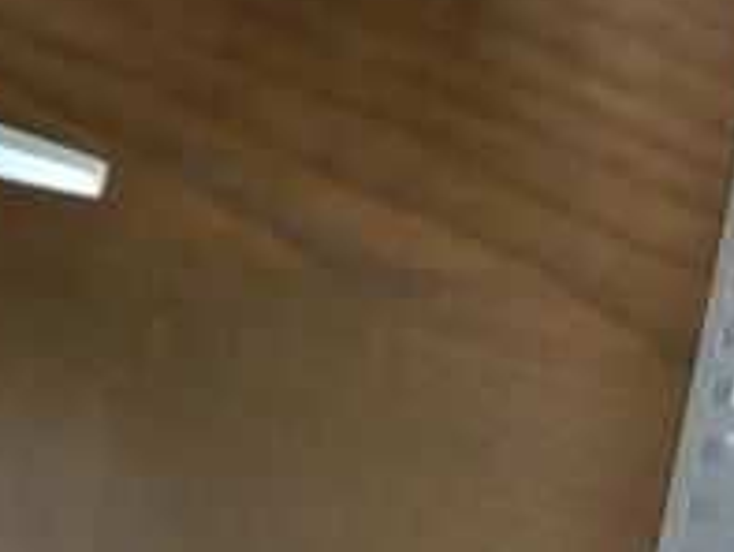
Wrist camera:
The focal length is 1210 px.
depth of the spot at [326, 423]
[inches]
11.0 inches
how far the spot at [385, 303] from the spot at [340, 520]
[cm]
5.1 centimetres
